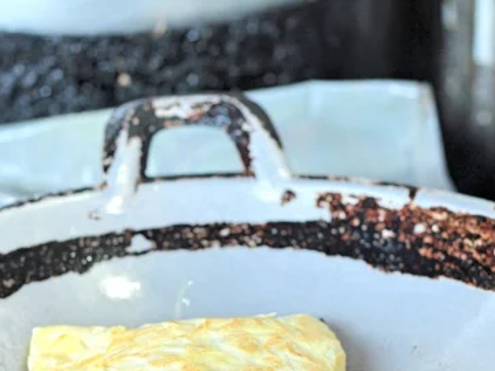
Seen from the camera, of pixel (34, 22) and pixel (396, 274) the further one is pixel (34, 22).
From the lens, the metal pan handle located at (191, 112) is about 0.776 m away.
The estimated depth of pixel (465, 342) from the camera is 0.728 m.
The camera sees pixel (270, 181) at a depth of 0.776 m.
